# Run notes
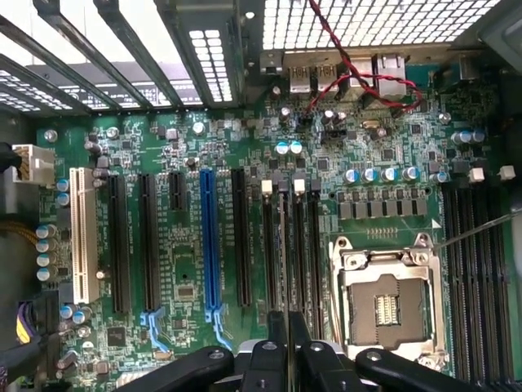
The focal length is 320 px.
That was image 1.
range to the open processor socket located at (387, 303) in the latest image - 0.215 m
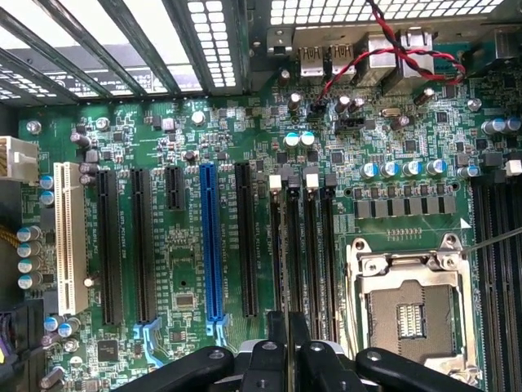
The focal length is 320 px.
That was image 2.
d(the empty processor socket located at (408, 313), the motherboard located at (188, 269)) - 0.134 m
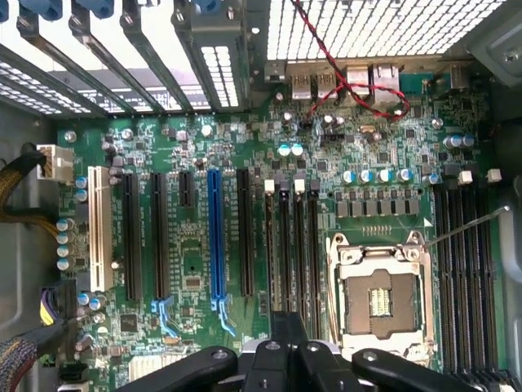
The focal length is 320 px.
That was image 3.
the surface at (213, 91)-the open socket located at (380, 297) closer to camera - the surface at (213, 91)
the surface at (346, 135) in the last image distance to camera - 0.235 m
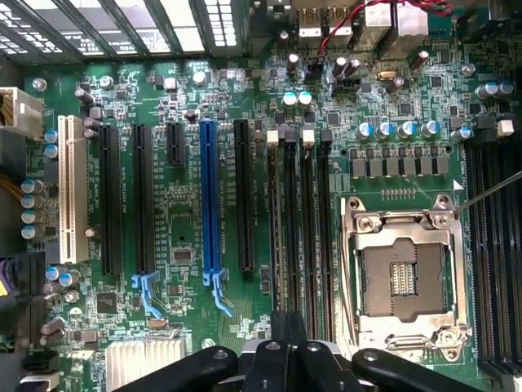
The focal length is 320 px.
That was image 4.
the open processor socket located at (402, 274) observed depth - 0.195 m
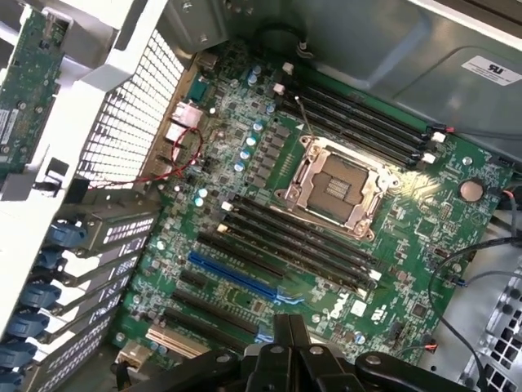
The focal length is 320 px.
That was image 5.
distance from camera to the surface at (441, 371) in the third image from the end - 0.230 m
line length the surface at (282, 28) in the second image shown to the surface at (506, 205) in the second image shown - 0.167 m
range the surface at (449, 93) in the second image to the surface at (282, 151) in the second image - 0.110 m
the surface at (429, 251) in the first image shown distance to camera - 0.215 m
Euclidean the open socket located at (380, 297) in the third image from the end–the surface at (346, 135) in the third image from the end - 0.120 m
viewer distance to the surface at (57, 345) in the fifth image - 0.219 m
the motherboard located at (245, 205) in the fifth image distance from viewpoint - 0.302 m
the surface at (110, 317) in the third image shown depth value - 0.230 m
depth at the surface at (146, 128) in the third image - 0.235 m
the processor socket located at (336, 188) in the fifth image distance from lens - 0.300 m
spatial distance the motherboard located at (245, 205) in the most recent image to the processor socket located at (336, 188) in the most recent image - 0.087 m
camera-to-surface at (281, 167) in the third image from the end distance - 0.234 m
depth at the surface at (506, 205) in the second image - 0.191 m
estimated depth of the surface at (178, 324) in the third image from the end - 0.230 m
